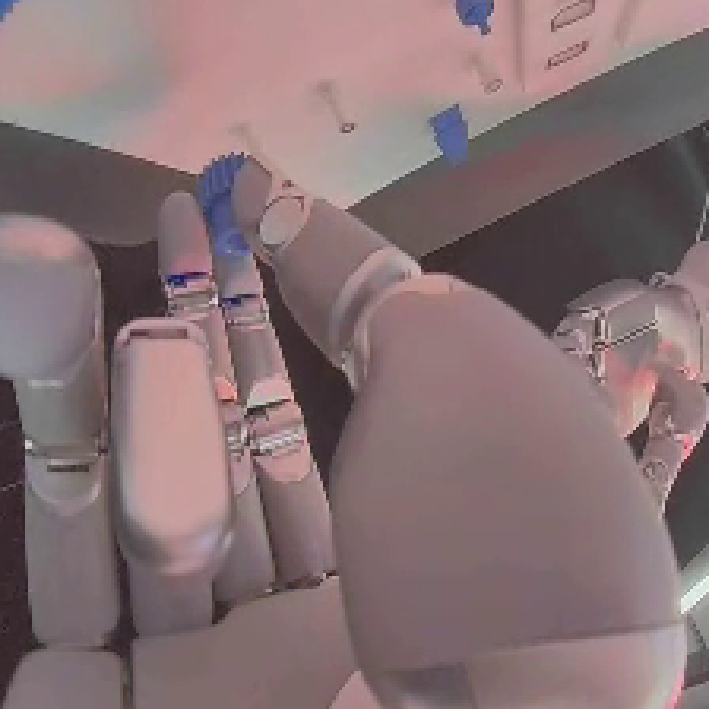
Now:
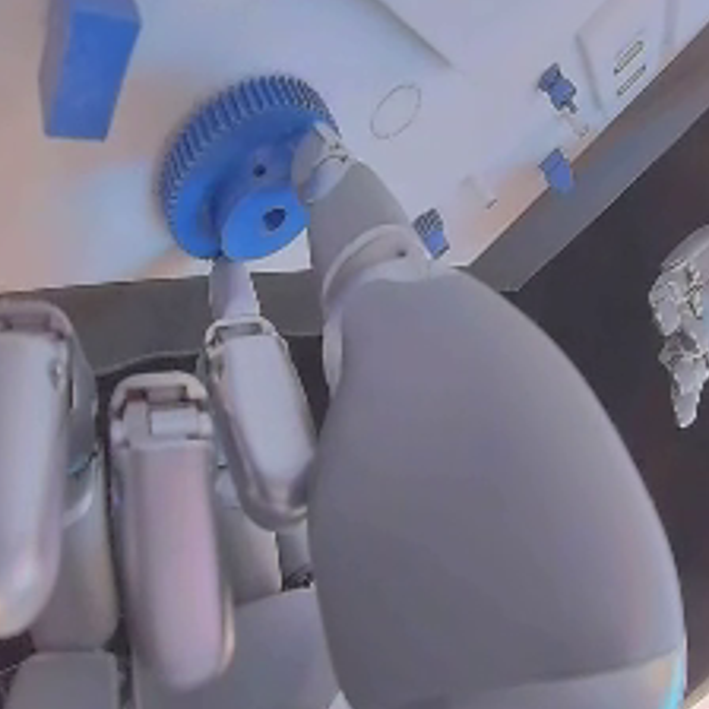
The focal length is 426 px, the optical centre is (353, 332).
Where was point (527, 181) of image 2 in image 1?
[409, 131]
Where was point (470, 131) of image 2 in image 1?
out of view
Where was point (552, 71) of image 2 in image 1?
out of view
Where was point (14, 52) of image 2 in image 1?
out of view
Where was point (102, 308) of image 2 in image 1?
out of view
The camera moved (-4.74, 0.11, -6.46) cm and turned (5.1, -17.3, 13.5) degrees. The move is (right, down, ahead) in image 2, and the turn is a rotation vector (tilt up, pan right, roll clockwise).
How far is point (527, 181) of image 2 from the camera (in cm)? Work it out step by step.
Same point in image 1: (409, 131)
Lens distortion: too large to triangulate
Depth: about 30.7 cm
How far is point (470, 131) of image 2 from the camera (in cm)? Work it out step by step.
Same point in image 1: out of view, so can't triangulate
Depth: about 20.0 cm
